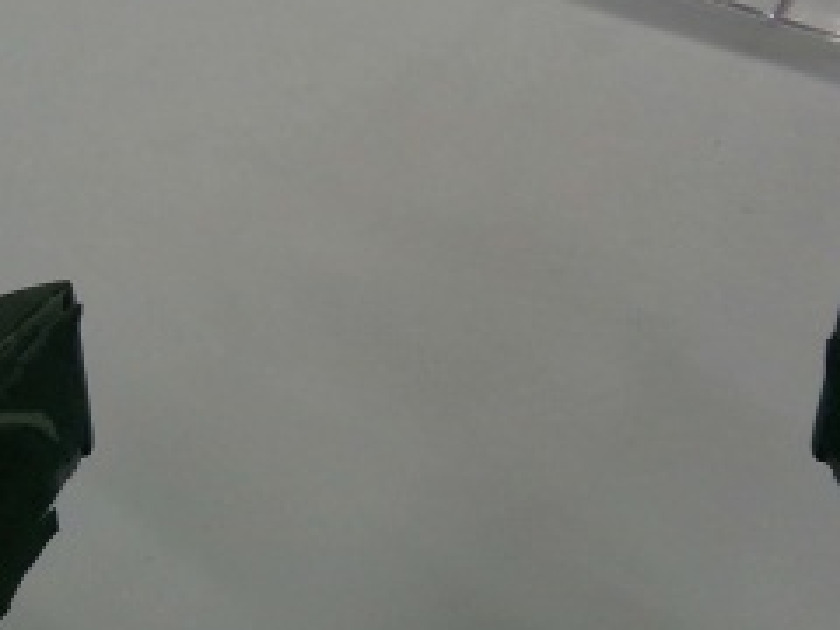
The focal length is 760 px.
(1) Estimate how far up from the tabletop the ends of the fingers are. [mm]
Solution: about 72 millimeters
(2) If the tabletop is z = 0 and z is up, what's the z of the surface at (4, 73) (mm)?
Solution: about 0 millimeters
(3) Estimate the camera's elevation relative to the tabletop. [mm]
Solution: about 167 millimeters
